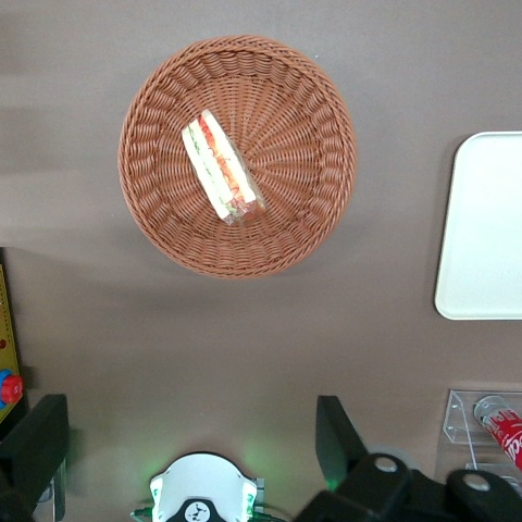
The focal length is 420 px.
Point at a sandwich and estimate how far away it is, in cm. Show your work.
Pixel: (221, 170)
Edges: (198, 179), (239, 156)
Apparent span = sqrt((239 - 198)**2 + (179 - 156)**2) = 47 px
Actual span ~ 5.4 cm
Distance from the camera = focal length * actual span / apparent span = 420 * 5.4 / 47 = 48.3 cm
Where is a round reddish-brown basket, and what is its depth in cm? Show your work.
Pixel: (311, 216)
Edges: (152, 242), (323, 72)
Apparent span = sqrt((323 - 152)**2 + (242 - 72)**2) = 241 px
Actual span ~ 29.3 cm
Distance from the camera = focal length * actual span / apparent span = 420 * 29.3 / 241 = 51.1 cm
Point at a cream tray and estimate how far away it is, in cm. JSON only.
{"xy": [519, 228], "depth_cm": 58.1}
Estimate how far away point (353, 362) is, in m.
0.66
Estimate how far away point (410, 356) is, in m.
0.65
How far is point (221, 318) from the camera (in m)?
0.65
